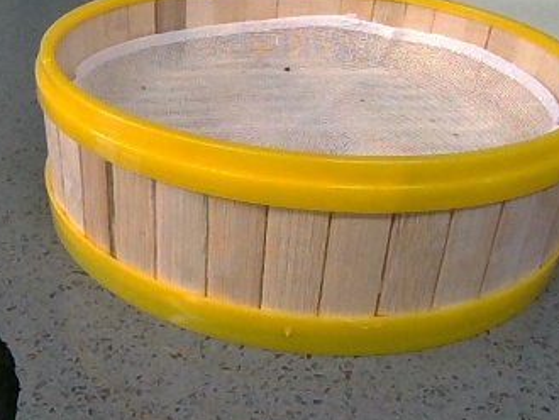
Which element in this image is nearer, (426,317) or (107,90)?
(426,317)

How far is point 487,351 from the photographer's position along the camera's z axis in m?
0.22

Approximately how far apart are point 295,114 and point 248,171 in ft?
0.42

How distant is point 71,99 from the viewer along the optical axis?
20.9 centimetres

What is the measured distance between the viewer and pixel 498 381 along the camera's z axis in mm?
208

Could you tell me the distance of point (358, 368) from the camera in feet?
0.68

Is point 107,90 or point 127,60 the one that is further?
point 127,60

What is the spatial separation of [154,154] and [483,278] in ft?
0.35

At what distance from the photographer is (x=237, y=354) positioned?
0.684 feet

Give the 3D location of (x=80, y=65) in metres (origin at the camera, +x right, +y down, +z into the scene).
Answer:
(-0.084, -0.061, 0.282)

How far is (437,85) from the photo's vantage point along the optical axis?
1.140 feet

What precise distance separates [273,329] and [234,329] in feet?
0.04

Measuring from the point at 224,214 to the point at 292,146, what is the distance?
0.297 ft

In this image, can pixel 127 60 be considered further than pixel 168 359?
Yes

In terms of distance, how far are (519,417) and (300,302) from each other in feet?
0.23

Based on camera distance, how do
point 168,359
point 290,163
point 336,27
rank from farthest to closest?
point 336,27 > point 168,359 > point 290,163

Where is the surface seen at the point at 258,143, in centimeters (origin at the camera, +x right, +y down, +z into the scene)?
(-0.9, -2.7, 27.6)

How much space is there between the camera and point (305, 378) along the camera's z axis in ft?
0.67

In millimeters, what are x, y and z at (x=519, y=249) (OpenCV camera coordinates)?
(75, 13, 218)

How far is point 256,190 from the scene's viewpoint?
0.18 metres

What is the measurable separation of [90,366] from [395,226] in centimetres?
9.9

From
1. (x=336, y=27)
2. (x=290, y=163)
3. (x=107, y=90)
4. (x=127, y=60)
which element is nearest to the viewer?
(x=290, y=163)

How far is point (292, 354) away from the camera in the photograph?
0.21 m
